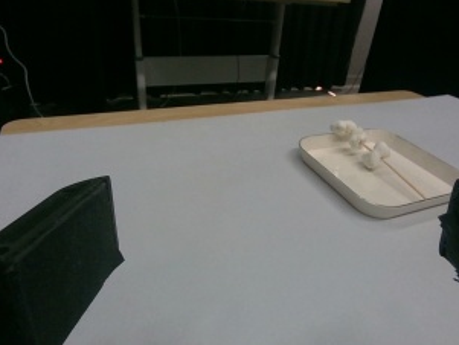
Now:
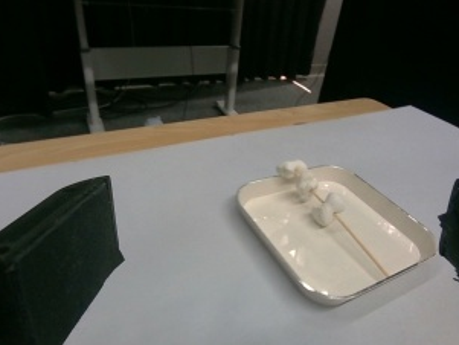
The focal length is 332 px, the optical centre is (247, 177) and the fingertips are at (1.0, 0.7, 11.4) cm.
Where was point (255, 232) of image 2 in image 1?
[316, 169]
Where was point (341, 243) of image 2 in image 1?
[387, 182]
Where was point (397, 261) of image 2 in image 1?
[436, 195]
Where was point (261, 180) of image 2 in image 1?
[317, 137]
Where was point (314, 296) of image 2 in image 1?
[369, 209]
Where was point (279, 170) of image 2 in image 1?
[333, 128]
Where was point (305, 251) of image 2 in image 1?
[358, 184]
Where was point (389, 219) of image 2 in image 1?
[430, 167]
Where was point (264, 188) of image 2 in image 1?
[320, 142]
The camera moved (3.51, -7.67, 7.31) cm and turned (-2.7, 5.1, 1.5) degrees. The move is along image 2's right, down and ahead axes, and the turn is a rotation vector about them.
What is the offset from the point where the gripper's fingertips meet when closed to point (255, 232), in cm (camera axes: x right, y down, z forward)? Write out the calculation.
Match in image 1: (316, 169)
Lens distortion: small
Without the rotation = (316, 169) rotated by (2.7, -5.1, -1.5) degrees = (285, 152)
Parallax in y = 152 − 232 = -80 px
Pixels from centre = 152 − 177 = -25 px
Depth = (focal length × move down − pixels from centre × move ahead) ÷ parallax = (332 × (-7.67) − (-25) × 7.31) ÷ (-80) = (-2546.44 − (-182.75)) ÷ (-80) = -2363.69 ÷ (-80) = 29.5 cm
Right of the camera = (x − centre x) × depth ÷ focal length = (255 − 247) × 29.5 ÷ 332 = 0.7 cm
Down from the camera = (y − centre y) × depth ÷ focal length = (232 − 177) × 29.5 ÷ 332 = 4.9 cm
From the fingertips = (right, down, depth) − fingertips = (0.7, 4.9, 29.5) − (1.0, 0.7, 11.4) = (-0.3, 4.2, 18.1) cm
Is that point where the fingertips would close? no
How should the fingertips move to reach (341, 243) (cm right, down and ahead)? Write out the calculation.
Match in image 1: (387, 182)
Lens distortion: small
Without the rotation = (387, 182) rotated by (2.7, -5.1, -1.5) degrees = (353, 163)
Parallax in y = 163 − 243 = -80 px
Pixels from centre = 163 − 177 = -14 px
Depth = (focal length × move down − pixels from centre × move ahead) ÷ parallax = (332 × (-7.67) − (-14) × 7.31) ÷ (-80) = (-2546.44 − (-102.34)) ÷ (-80) = -2444.1 ÷ (-80) = 30.6 cm
Right of the camera = (x − centre x) × depth ÷ focal length = (341 − 247) × 30.6 ÷ 332 = 8.7 cm
Down from the camera = (y − centre y) × depth ÷ focal length = (243 − 177) × 30.6 ÷ 332 = 6.1 cm
From the fingertips = (right, down, depth) − fingertips = (8.7, 6.1, 30.6) − (1.0, 0.7, 11.4) = (7.7, 5.4, 19.2) cm
Is that point where the fingertips would close? no
